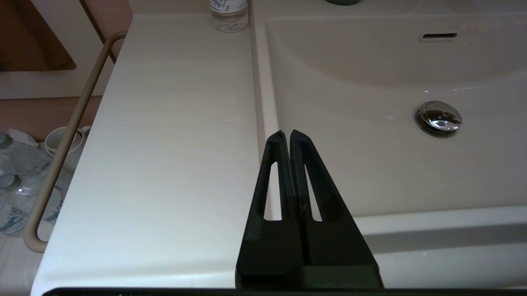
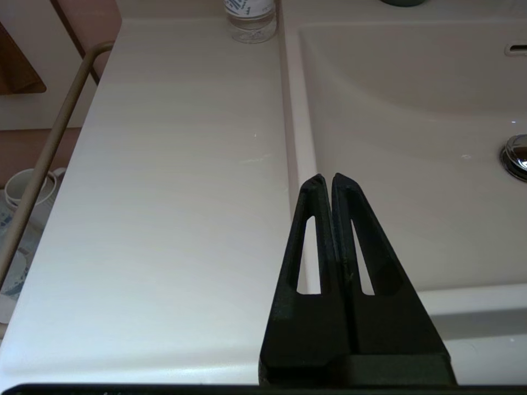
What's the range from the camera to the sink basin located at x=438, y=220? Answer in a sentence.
From the viewpoint of this photo, the sink basin located at x=438, y=220 is 38.6 cm away.
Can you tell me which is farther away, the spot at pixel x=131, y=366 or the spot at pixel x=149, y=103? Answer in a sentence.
Measured from the camera, the farther of the spot at pixel x=131, y=366 and the spot at pixel x=149, y=103 is the spot at pixel x=149, y=103.
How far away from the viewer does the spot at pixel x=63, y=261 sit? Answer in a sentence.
The distance from the camera to the spot at pixel x=63, y=261 is 30.0 cm.
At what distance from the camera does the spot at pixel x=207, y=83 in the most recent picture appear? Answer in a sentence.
From the lens, the spot at pixel x=207, y=83 in the most recent picture is about 43.4 cm away.
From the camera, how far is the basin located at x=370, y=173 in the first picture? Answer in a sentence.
The basin located at x=370, y=173 in the first picture appears at a camera distance of 39.6 cm.
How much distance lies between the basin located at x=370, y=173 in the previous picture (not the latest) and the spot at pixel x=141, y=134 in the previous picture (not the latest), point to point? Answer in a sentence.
The segment joining the basin located at x=370, y=173 in the previous picture (not the latest) and the spot at pixel x=141, y=134 in the previous picture (not the latest) has a length of 32.5 cm.
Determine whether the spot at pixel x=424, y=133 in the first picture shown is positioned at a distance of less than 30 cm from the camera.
no
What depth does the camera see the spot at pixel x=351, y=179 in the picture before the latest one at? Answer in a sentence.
The estimated depth of the spot at pixel x=351, y=179 in the picture before the latest one from the camera is 38.3 cm.
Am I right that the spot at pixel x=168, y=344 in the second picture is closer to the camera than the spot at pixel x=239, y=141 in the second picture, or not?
yes
